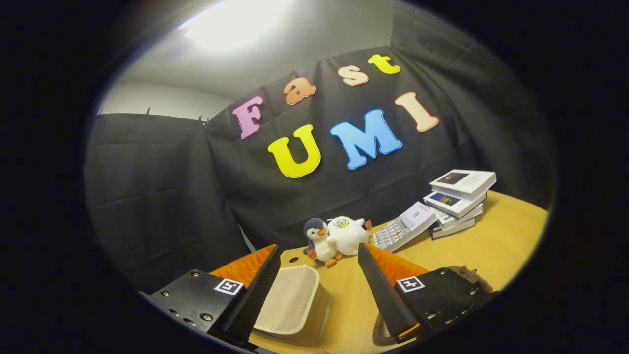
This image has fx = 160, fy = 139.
I want to know how far the white plush duck at (346,233) is from the camera. Answer in a sentence. In this image, the depth of the white plush duck at (346,233) is roughly 58.9 cm.
Find the real distance, not the image one, between the plush penguin at (317,241) and the printed booklet at (403,228). Answer in a sentence. The plush penguin at (317,241) and the printed booklet at (403,228) are 33.3 cm apart.
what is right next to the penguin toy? a round white plush
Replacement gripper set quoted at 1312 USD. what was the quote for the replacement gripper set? The replacement gripper set was quoted at 1312 USD.
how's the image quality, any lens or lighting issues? Strong fisheye distortion with black corners, and a bright overexposed light at the top.
Quick check: how far is the white plush duck at (346,233) from the spot at (384,71)? Answer in a sentence. distance from the white plush duck at (346,233) to the spot at (384,71) is roughly 112.6 cm
How far back from the lens is the printed booklet at (403,228)? Answer in a sentence. From where the picture was taken, the printed booklet at (403,228) is about 50.3 cm away.
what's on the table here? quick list two plush toys, a calculator-like keypad, stacked white boxes or books, a light wooden-looking box
